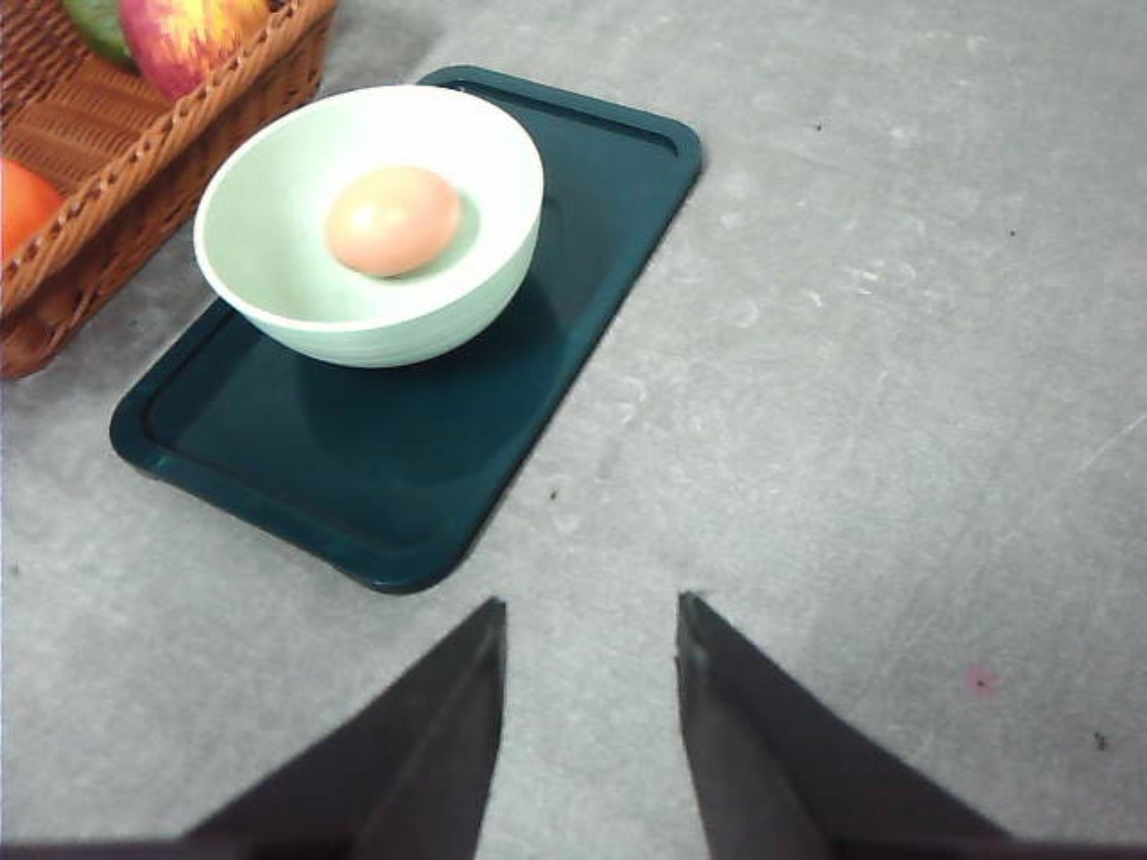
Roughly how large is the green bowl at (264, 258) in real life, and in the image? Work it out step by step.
Physical size ≈ 12.7 cm
Edge pixels: (194, 226), (536, 226)
Apparent size = 536 - 194 = 342 px
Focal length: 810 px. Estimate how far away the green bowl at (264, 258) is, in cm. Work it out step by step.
Depth = focal length × physical size / apparent size = 810 × 12.7 / 342 = 30.1 cm
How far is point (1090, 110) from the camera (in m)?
0.40
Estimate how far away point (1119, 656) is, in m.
0.27
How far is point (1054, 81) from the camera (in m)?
0.41
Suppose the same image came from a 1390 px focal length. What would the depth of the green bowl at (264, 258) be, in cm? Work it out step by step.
Depth = focal length × physical size / apparent size = 1390 × 12.7 / 342 = 51.6 cm
